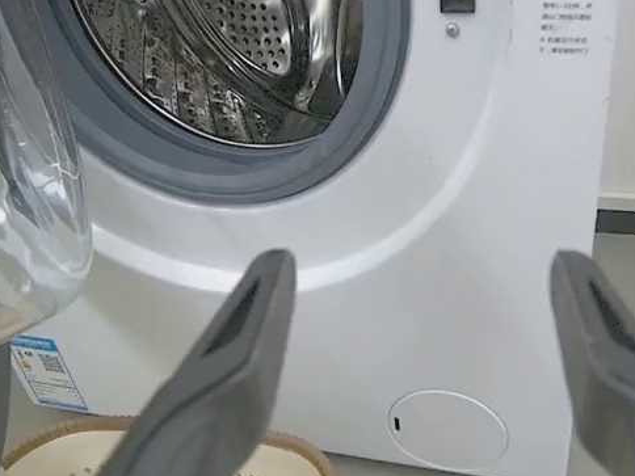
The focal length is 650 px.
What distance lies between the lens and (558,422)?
1.781 ft

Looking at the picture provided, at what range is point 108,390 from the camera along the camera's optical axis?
29.04 inches

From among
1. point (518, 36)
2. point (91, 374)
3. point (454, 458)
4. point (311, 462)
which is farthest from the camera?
point (91, 374)

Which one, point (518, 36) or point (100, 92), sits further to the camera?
point (100, 92)

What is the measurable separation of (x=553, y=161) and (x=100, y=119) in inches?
14.74

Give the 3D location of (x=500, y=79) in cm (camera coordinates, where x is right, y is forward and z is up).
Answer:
(11.9, 40.6, 10.4)

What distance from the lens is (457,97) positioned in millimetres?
434

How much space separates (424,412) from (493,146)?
0.278 m

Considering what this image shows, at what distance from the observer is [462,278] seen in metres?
0.493

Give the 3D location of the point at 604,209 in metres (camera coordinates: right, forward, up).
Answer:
(0.444, 0.951, 0.046)

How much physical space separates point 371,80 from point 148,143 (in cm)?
23.3

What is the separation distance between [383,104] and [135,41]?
455mm

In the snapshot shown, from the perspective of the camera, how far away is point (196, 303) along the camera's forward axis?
1.991 ft

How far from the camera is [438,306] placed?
0.516 meters

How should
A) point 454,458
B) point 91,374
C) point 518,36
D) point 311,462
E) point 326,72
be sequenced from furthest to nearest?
point 326,72 → point 91,374 → point 454,458 → point 311,462 → point 518,36

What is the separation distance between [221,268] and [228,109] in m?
0.347

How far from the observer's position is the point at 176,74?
2.768 feet

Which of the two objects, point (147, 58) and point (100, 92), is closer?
point (100, 92)

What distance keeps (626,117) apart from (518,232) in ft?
1.752

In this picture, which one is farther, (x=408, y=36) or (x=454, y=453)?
(x=454, y=453)

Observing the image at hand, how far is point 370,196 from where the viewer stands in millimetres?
503

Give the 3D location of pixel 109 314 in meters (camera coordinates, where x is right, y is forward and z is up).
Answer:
(-0.198, 0.661, -0.073)

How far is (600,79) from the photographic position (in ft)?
1.231
